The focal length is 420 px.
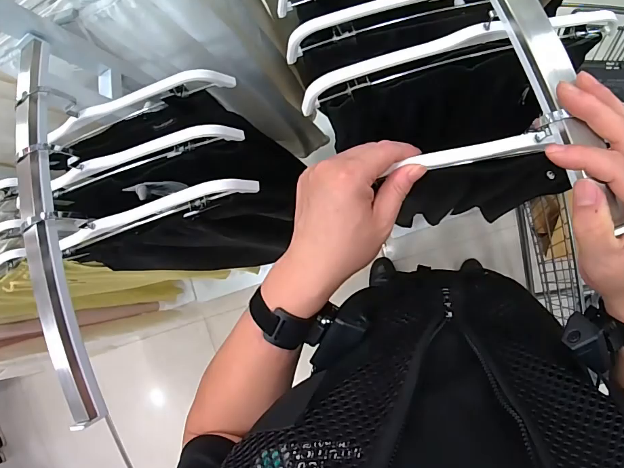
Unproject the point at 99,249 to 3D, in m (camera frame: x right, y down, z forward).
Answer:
(-0.301, 0.014, 0.530)

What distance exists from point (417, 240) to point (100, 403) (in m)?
1.246

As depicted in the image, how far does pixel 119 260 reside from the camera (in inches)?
23.11

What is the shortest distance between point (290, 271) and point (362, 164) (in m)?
0.106

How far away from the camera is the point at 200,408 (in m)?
0.394

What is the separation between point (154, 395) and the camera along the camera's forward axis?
1.685 meters

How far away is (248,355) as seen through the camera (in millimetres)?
367

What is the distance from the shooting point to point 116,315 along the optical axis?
1.181m

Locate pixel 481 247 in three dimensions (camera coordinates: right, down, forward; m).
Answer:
(0.605, 0.042, 1.406)

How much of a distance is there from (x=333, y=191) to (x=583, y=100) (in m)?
0.191

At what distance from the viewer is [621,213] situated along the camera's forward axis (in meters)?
0.210

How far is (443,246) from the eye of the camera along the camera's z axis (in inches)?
56.42

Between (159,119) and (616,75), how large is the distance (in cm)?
89.0

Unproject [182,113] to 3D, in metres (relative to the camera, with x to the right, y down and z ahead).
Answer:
(-0.169, -0.152, 0.497)

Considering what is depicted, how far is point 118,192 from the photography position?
0.545 m

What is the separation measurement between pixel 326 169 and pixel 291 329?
0.139 m

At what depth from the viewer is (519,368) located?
26.4 centimetres
